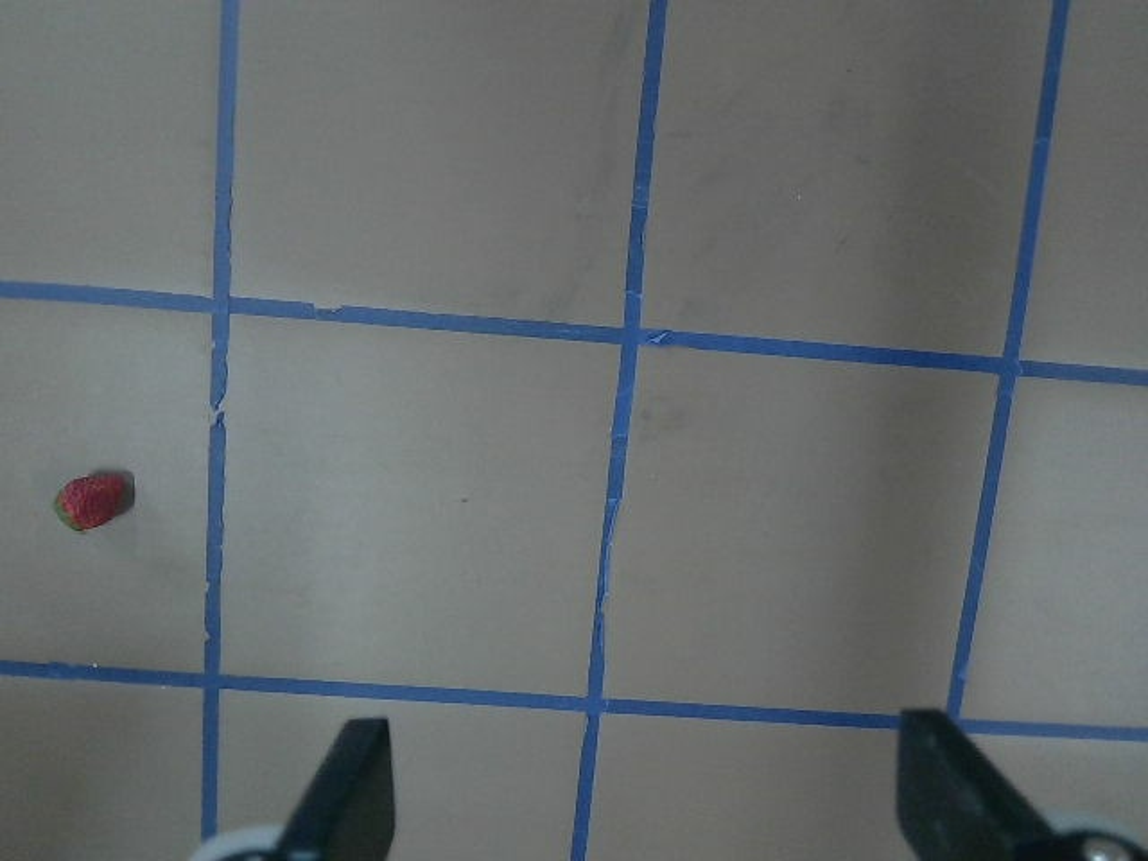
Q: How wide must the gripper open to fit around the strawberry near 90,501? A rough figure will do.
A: 1 inch
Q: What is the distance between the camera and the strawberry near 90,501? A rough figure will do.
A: 19 inches
